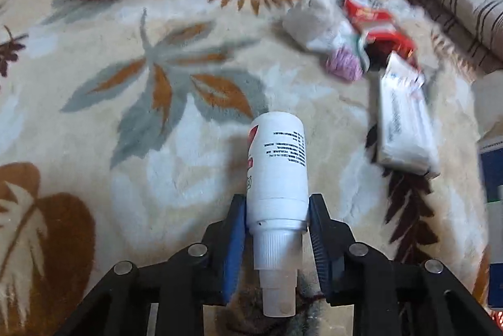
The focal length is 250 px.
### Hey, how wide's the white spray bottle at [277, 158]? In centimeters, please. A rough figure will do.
Roughly 3 cm.

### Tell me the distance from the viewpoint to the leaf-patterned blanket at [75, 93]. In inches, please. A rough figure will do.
Roughly 5 in.

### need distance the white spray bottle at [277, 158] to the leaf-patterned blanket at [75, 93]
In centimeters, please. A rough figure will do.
Roughly 15 cm.

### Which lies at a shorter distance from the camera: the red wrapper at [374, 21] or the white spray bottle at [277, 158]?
The white spray bottle.

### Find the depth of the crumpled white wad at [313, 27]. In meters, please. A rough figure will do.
Roughly 0.21 m.

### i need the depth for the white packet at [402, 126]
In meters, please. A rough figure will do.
Roughly 0.18 m.

